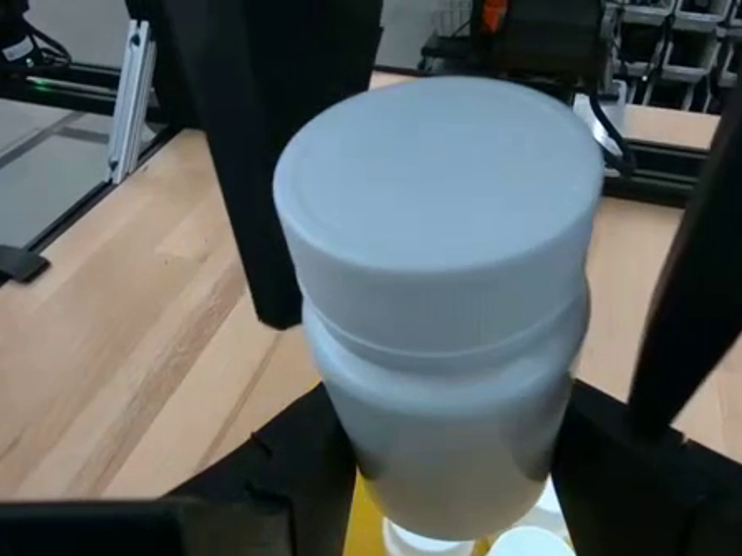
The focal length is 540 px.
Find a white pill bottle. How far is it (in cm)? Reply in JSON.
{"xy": [438, 176], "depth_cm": 6.2}
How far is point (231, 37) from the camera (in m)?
0.072
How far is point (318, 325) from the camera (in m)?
0.071
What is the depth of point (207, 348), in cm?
36.2
